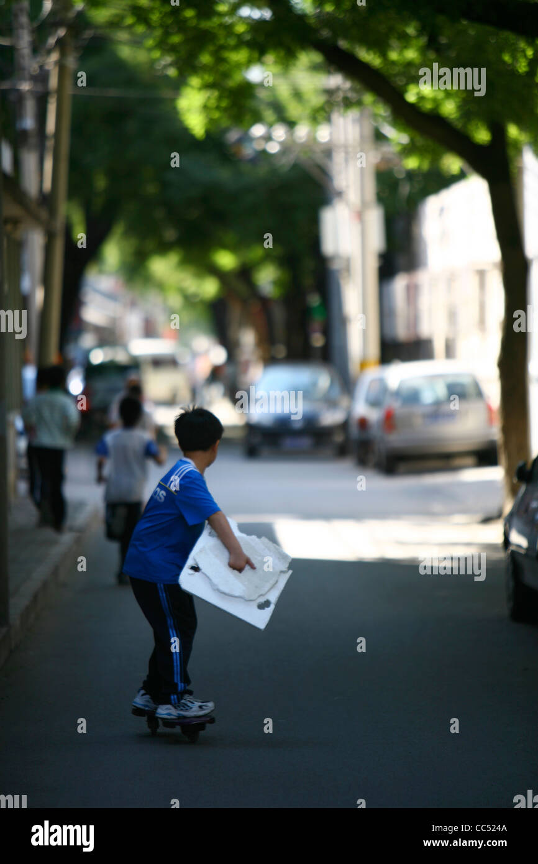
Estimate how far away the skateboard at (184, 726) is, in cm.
680.1
